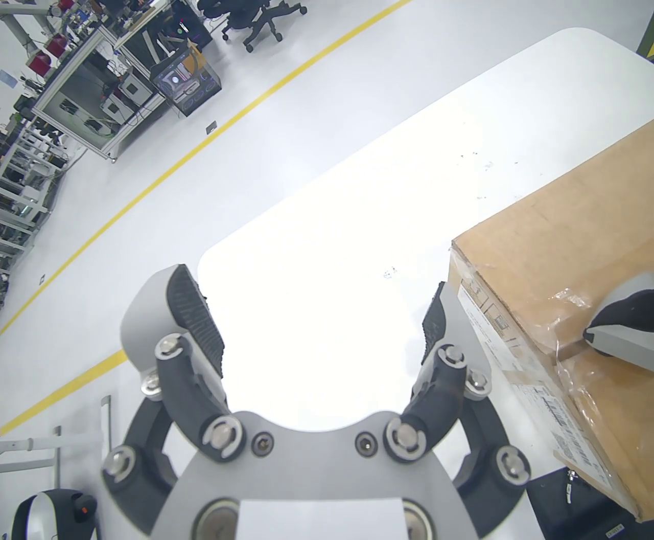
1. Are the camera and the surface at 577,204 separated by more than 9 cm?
yes
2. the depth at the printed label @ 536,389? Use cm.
approx. 21.4 cm
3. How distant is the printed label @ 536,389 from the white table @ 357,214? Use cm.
approx. 35.9 cm
